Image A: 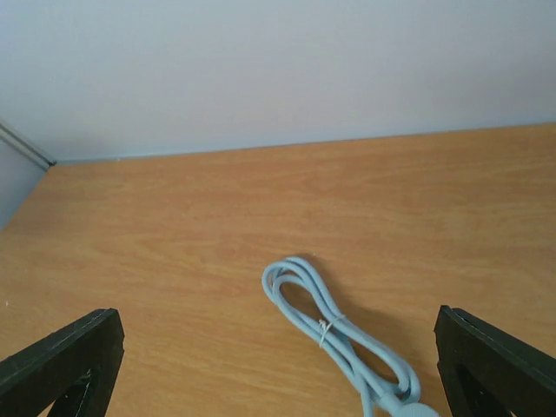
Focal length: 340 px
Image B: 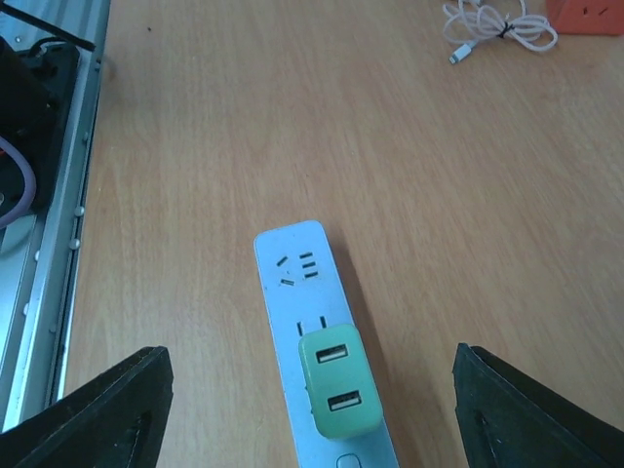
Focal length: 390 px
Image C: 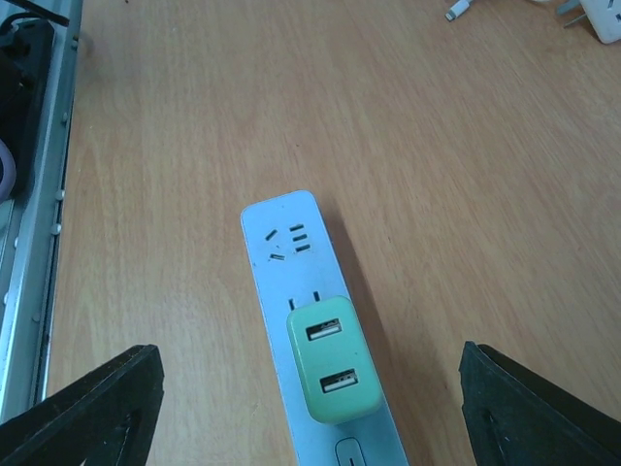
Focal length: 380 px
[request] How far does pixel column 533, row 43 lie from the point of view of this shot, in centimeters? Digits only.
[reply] 28.8
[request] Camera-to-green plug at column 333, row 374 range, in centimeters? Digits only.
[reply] 12.8
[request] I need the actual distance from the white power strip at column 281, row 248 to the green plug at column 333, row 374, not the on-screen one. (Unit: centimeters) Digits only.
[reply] 8.7
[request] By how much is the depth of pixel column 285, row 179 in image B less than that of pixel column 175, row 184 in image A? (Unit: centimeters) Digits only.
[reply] 27.0
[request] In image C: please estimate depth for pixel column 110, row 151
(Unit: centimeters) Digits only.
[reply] 28.5
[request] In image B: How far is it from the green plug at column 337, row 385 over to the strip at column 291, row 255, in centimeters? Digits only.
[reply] 9.3
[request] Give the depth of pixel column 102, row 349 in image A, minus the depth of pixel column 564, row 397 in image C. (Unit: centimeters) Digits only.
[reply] 2.0
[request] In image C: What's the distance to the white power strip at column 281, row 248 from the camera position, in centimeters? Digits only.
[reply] 20.2
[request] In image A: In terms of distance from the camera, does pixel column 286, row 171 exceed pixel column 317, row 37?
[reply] yes
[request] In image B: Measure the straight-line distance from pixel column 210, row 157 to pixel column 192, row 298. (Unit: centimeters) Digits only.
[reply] 11.8
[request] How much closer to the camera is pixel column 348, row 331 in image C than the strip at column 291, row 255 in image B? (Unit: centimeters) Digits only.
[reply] 9.1
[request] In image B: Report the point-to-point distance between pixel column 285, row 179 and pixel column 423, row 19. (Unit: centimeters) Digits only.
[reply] 22.6
